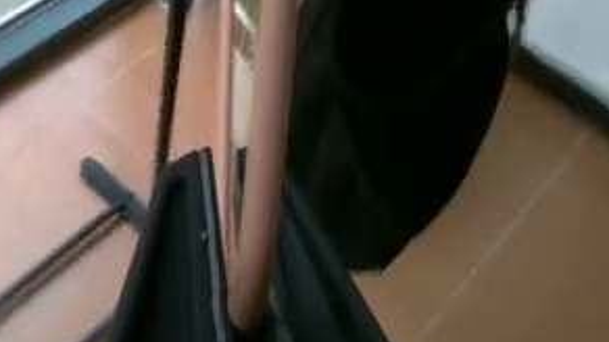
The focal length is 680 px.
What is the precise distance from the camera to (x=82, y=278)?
1176mm

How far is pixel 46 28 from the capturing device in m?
1.417

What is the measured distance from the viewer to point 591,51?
5.372 ft

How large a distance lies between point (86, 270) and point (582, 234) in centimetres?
102.8

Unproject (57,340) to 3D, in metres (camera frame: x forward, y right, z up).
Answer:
(1.102, -0.421, -0.292)

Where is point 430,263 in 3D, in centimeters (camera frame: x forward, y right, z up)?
(141.4, 24.2, -18.6)

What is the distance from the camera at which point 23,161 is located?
1277 mm

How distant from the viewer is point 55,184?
1267 mm

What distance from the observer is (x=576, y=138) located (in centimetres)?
169.8

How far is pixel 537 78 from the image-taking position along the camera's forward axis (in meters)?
1.747

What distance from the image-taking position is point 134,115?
1.406m

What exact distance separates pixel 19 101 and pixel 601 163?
1.288m

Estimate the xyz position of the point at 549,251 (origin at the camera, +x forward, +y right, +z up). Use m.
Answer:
(1.499, 0.489, -0.167)

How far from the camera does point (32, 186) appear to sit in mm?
1252

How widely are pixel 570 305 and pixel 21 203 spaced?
3.563 ft
